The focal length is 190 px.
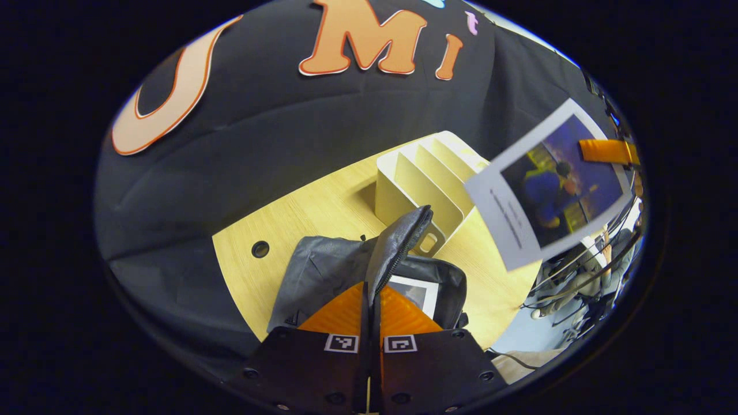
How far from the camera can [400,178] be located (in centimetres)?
50.2

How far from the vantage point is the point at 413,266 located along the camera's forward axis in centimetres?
38.3

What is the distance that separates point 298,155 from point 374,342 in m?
0.51

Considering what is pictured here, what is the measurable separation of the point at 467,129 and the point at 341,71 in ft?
2.95

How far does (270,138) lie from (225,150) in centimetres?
11.5

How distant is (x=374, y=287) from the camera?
0.12 meters

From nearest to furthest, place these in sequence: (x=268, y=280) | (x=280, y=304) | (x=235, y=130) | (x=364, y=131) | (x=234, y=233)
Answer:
1. (x=235, y=130)
2. (x=280, y=304)
3. (x=268, y=280)
4. (x=234, y=233)
5. (x=364, y=131)

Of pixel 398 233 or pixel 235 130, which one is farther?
pixel 235 130

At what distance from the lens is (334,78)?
32.1 centimetres

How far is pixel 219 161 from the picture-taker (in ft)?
0.98

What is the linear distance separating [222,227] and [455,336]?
64.4cm

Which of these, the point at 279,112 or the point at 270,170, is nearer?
the point at 279,112

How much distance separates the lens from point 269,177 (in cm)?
46.1

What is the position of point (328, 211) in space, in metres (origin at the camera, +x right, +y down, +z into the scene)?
(-0.119, 0.004, 0.552)

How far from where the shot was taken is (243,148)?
1.069ft

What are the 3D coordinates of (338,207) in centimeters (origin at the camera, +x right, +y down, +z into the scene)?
(-9.1, -1.2, 56.5)

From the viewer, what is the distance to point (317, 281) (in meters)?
0.37

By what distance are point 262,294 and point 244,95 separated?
512 mm

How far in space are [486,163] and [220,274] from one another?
950 mm

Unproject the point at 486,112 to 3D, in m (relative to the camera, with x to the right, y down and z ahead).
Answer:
(0.747, -0.703, 0.818)

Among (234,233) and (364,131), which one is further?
(364,131)

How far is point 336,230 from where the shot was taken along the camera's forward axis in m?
0.51

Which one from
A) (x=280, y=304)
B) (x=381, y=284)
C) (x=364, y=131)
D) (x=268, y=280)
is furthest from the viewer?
(x=364, y=131)
